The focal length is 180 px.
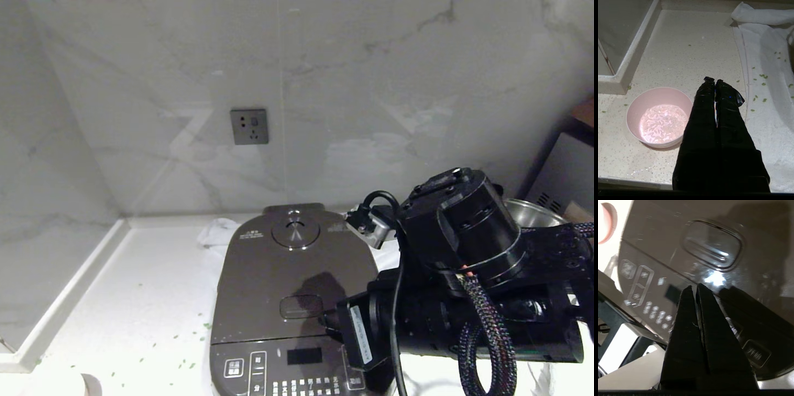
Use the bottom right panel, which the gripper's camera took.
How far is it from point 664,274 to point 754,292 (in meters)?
0.096

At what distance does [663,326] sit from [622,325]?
0.257 metres

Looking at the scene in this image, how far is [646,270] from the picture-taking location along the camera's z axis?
0.662 feet

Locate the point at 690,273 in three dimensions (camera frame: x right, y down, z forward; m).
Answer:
(-0.006, -0.025, 0.182)

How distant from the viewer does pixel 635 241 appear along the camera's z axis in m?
0.207

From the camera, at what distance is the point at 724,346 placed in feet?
0.261

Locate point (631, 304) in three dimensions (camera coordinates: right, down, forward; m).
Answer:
(-0.079, 0.008, 0.207)

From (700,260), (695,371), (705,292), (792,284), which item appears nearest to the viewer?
(695,371)

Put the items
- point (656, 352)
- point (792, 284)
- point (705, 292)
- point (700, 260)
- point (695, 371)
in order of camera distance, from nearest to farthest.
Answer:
point (695, 371) → point (705, 292) → point (792, 284) → point (700, 260) → point (656, 352)

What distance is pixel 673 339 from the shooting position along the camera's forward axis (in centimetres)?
8.3

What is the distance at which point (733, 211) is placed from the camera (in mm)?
164

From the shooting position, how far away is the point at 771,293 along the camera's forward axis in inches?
6.18

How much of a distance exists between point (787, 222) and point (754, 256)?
3.5 centimetres

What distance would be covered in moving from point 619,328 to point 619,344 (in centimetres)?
3.8

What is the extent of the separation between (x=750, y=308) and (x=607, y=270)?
427mm

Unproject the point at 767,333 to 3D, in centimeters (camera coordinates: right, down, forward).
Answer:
(6.2, 3.2, 15.8)

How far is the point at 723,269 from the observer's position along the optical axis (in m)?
0.170

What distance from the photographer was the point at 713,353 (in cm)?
7.5

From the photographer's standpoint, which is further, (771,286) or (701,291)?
(771,286)

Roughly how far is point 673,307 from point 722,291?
5.5 cm

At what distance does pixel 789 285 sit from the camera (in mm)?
152

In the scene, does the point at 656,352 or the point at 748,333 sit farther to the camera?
the point at 656,352
